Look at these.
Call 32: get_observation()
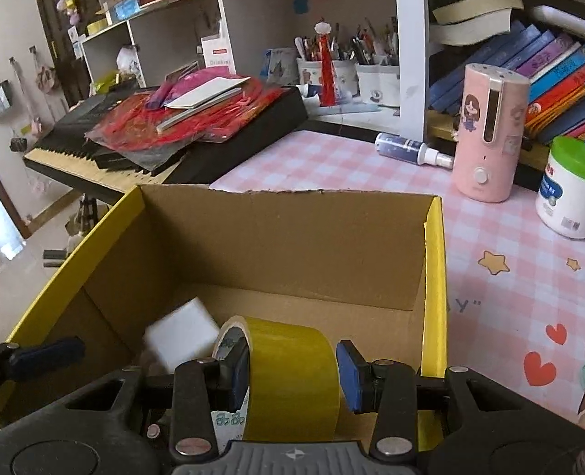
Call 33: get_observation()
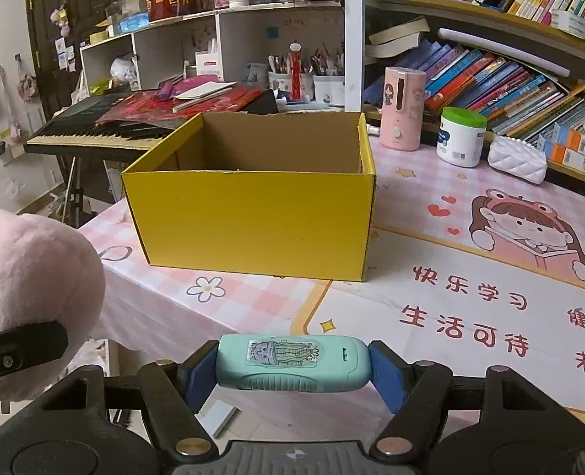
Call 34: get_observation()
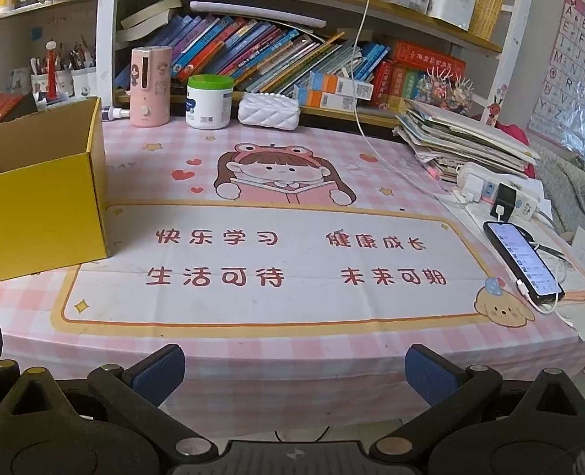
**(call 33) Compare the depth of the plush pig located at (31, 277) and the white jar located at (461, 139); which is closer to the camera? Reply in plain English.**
The nearer to the camera, of the plush pig located at (31, 277) and the white jar located at (461, 139), is the plush pig.

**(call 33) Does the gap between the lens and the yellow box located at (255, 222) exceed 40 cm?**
Nope.

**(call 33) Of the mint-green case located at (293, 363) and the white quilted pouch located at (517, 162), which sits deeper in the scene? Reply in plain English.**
Of the mint-green case located at (293, 363) and the white quilted pouch located at (517, 162), the one farther from the camera is the white quilted pouch.

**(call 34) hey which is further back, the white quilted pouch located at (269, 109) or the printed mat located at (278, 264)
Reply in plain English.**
Measured from the camera, the farther of the white quilted pouch located at (269, 109) and the printed mat located at (278, 264) is the white quilted pouch.

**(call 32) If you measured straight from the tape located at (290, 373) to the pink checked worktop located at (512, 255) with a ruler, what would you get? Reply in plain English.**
A straight line from the tape located at (290, 373) to the pink checked worktop located at (512, 255) would be 31 cm long.

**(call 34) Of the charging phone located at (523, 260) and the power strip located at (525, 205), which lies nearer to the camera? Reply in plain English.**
Out of the charging phone located at (523, 260) and the power strip located at (525, 205), closest to the camera is the charging phone.

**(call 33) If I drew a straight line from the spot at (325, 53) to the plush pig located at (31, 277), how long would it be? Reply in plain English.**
The distance from the spot at (325, 53) to the plush pig located at (31, 277) is 97 cm.

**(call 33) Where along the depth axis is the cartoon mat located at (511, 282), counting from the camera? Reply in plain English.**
The distance from the camera to the cartoon mat located at (511, 282) is 33 cm.

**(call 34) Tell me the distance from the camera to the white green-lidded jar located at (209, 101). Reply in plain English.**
The camera sees the white green-lidded jar located at (209, 101) at a depth of 60 cm.

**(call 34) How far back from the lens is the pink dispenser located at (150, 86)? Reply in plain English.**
The pink dispenser located at (150, 86) has a depth from the camera of 57 cm.

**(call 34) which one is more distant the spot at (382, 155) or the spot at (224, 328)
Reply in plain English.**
Between the spot at (382, 155) and the spot at (224, 328), the more distant from the lens is the spot at (382, 155).

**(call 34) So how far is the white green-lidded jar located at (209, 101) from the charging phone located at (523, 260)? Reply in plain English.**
A straight line from the white green-lidded jar located at (209, 101) to the charging phone located at (523, 260) would be 60 cm long.

